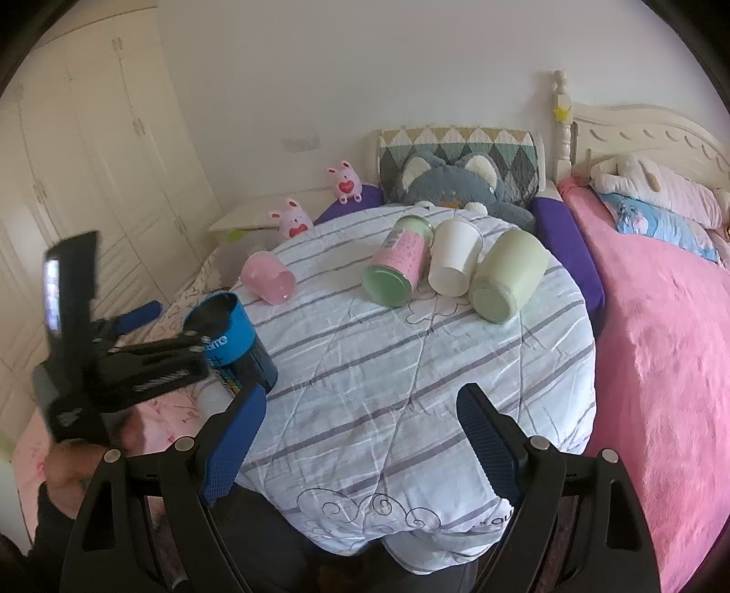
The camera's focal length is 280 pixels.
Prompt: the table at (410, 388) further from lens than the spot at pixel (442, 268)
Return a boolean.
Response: False

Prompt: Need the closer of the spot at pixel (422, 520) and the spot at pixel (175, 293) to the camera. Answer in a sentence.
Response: Looking at the spot at pixel (422, 520) and the spot at pixel (175, 293), what sits nearer the lens is the spot at pixel (422, 520).

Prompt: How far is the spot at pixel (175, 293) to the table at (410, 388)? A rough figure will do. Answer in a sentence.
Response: A straight line from the spot at pixel (175, 293) to the table at (410, 388) would be 200 centimeters long.

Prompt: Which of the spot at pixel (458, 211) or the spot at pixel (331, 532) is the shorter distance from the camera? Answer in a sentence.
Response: Measured from the camera, the closer of the spot at pixel (458, 211) and the spot at pixel (331, 532) is the spot at pixel (331, 532).

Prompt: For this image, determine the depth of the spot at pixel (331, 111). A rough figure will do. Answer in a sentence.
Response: From the viewpoint of this photo, the spot at pixel (331, 111) is 112 centimeters away.

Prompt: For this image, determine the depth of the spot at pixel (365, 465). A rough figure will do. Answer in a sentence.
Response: The camera is separated from the spot at pixel (365, 465) by 21 centimeters.

